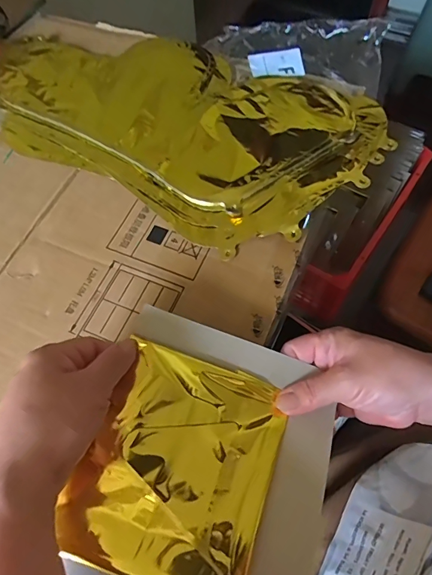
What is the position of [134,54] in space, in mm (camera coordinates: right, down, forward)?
(-100, -286, 520)

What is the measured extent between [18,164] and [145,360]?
28.9cm

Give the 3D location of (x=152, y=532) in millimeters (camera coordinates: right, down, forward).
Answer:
(-38, 149, 250)

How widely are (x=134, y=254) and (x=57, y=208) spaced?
96 mm

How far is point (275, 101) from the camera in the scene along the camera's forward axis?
47.0 cm

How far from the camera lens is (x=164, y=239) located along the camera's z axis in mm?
399

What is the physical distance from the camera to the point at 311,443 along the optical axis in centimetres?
29.7

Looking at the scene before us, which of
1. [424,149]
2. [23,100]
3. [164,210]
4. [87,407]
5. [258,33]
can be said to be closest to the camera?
[87,407]

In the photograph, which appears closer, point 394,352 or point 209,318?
point 394,352

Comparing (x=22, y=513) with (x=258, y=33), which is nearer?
(x=22, y=513)

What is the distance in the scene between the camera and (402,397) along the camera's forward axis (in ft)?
0.915

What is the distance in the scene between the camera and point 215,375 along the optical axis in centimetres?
30.4

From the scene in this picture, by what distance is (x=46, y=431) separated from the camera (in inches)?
8.53

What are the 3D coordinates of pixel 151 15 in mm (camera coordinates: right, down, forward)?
(-205, -864, 1341)

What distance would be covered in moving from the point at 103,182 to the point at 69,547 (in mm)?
320

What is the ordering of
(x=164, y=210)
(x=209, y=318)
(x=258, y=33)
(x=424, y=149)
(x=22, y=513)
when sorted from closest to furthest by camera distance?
(x=22, y=513), (x=209, y=318), (x=164, y=210), (x=258, y=33), (x=424, y=149)

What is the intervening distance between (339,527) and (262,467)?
110 mm

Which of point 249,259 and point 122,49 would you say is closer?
point 249,259

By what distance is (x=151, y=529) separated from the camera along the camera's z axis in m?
0.251

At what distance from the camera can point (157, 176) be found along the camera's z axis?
0.425m

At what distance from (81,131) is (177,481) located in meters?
0.379

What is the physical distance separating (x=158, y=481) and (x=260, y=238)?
226 mm

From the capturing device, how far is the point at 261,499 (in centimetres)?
27.3
